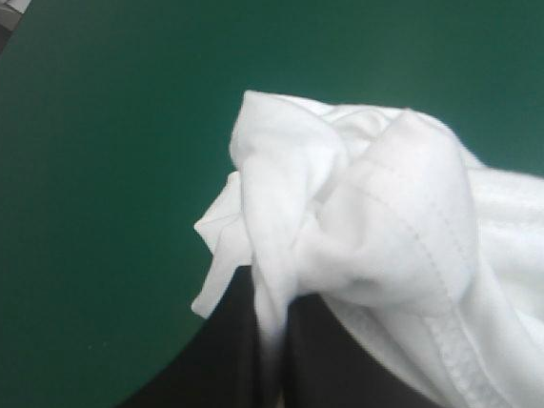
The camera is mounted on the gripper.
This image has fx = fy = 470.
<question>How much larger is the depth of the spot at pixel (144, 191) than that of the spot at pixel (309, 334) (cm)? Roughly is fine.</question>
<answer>approx. 23 cm</answer>
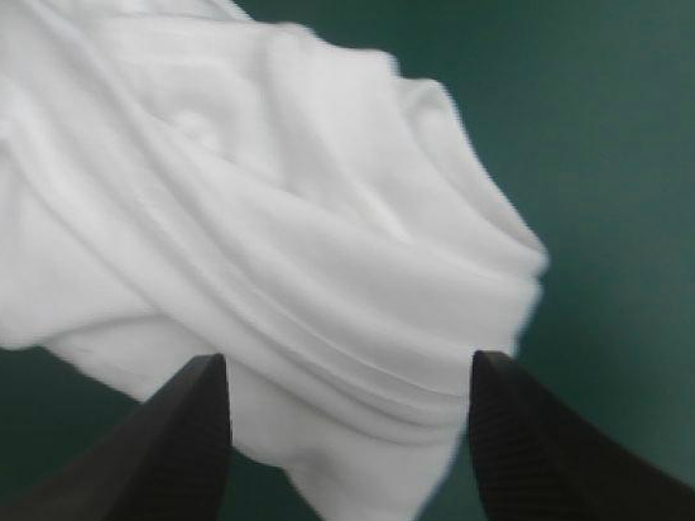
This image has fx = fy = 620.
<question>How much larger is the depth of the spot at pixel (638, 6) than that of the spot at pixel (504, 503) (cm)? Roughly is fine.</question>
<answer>approx. 9 cm</answer>
